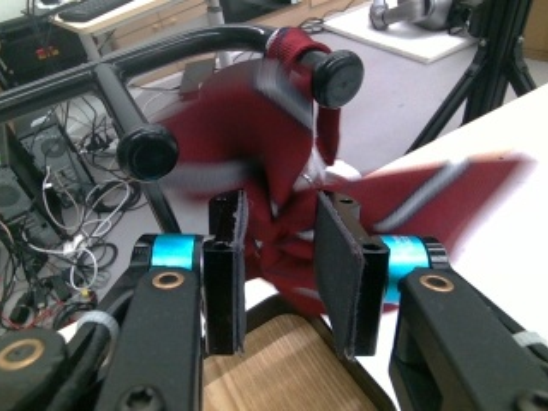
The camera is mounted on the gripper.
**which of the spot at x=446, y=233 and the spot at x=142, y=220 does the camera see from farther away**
spot at x=142, y=220

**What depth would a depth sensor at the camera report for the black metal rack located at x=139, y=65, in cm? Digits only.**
11.4

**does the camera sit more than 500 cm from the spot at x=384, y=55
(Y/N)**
N

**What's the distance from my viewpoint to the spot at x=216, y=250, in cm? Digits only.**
7.6

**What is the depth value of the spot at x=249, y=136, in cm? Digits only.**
10.8

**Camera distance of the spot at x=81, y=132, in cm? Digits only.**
186.0

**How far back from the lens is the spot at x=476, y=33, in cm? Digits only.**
192.2

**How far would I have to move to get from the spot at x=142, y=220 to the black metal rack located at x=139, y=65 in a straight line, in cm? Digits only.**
132.1

